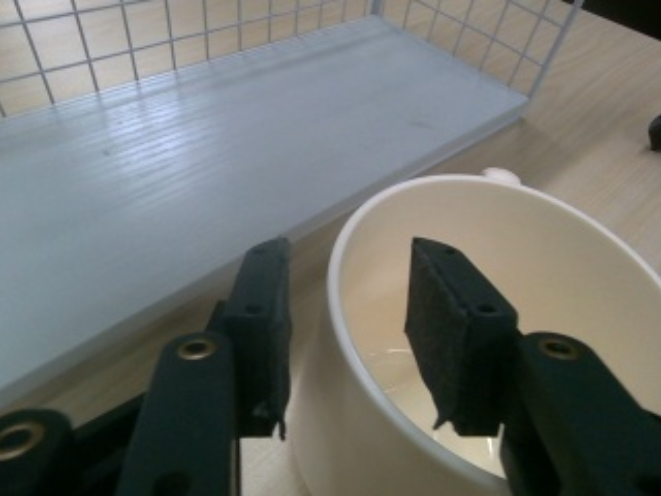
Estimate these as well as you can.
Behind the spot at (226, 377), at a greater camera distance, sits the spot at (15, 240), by 12 cm.
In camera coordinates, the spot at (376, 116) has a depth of 28 cm.
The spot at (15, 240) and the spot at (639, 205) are 34 cm apart.
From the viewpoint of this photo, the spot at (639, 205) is 28 cm away.
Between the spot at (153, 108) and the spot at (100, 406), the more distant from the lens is the spot at (153, 108).
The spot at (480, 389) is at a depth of 8 cm.
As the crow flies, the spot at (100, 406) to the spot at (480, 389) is 14 cm.
